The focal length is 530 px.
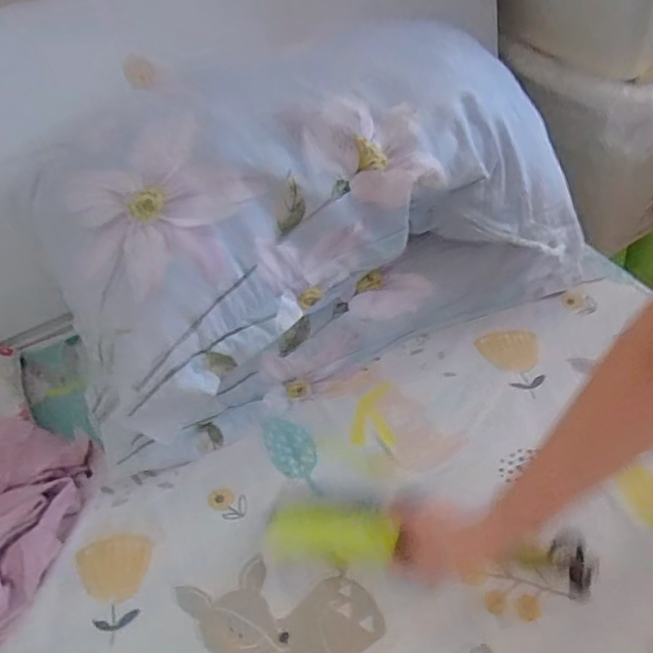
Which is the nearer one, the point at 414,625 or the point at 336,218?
the point at 414,625

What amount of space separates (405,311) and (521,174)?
0.228m

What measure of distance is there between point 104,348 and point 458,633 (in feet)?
1.517

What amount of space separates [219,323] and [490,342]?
1.239 ft

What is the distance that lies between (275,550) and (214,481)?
0.127 meters

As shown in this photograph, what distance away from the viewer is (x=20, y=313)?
34.02 inches

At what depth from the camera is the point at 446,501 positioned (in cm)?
57.8

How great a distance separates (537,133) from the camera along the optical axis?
0.687 metres

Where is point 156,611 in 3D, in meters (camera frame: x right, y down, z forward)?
(-0.180, 0.308, 0.563)

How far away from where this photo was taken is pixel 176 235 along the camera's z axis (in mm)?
596

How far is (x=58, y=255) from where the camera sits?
2.020ft

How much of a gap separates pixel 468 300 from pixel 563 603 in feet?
1.432

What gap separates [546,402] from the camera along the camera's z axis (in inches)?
25.63

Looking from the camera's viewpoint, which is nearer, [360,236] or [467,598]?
[467,598]

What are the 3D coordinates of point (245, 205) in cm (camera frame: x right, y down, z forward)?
(-8.0, -12.3, 60.9)

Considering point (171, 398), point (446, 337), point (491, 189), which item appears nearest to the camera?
point (171, 398)

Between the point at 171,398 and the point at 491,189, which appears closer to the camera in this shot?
the point at 171,398

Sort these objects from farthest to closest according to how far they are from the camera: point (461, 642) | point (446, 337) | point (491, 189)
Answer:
1. point (446, 337)
2. point (491, 189)
3. point (461, 642)

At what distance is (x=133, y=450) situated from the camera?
0.659 meters

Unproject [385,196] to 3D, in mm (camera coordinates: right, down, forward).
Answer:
(71, -140, 612)

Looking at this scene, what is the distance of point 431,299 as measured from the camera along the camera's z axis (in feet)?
2.469

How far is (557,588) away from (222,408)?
1.472 feet

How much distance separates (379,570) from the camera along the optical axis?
1.757 feet
